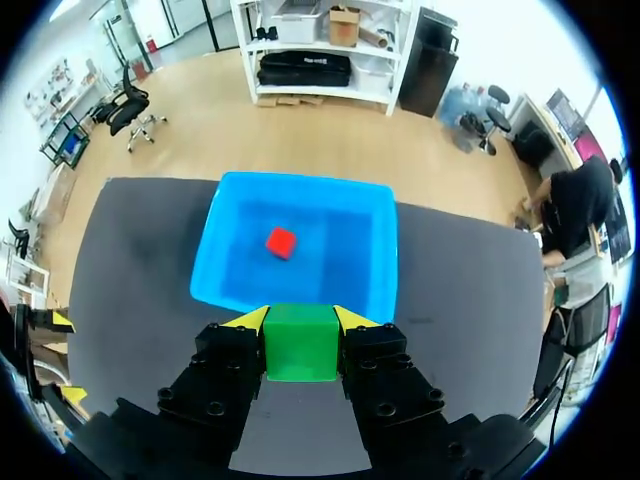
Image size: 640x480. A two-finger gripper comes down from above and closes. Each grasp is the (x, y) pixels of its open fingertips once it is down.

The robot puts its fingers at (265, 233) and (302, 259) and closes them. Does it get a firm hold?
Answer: Yes

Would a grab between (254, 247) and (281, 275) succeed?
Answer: No

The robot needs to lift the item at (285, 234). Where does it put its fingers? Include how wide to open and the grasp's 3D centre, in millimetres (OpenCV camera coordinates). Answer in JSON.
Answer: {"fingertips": [[266, 238], [300, 255]], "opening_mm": 53, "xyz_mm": [-35, 19, 288]}

